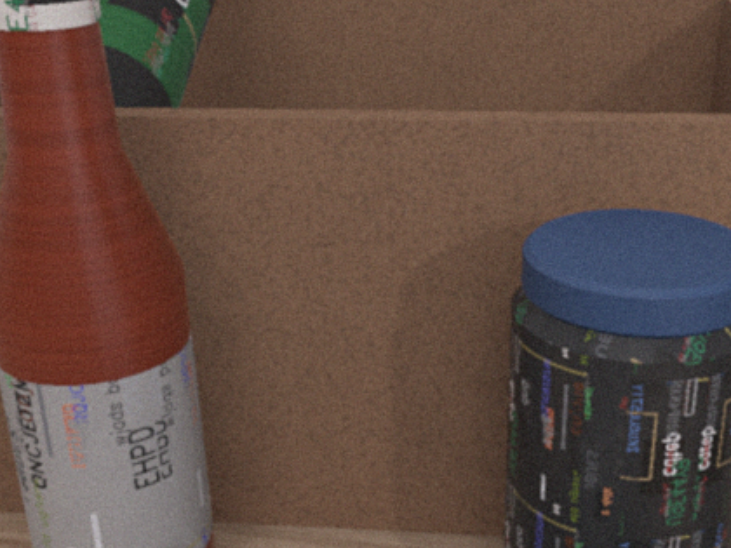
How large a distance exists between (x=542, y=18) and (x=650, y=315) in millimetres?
373

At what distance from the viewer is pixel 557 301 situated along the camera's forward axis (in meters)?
0.297

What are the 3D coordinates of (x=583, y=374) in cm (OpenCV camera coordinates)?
(6.1, 2.8, 29.4)

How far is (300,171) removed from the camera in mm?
371

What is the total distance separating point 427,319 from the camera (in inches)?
15.21

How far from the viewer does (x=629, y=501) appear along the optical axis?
0.303 metres

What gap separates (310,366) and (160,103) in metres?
0.120

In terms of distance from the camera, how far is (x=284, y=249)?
1.257ft

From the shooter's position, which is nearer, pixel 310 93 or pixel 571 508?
pixel 571 508

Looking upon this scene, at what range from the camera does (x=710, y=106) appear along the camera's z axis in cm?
62.3

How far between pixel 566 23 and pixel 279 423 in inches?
12.90

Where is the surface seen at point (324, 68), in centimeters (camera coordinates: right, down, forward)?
(-2.5, -12.5, 64.8)

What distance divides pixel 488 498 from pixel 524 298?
12.4cm

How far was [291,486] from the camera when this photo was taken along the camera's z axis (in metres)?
0.423

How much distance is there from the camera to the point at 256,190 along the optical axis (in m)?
0.376
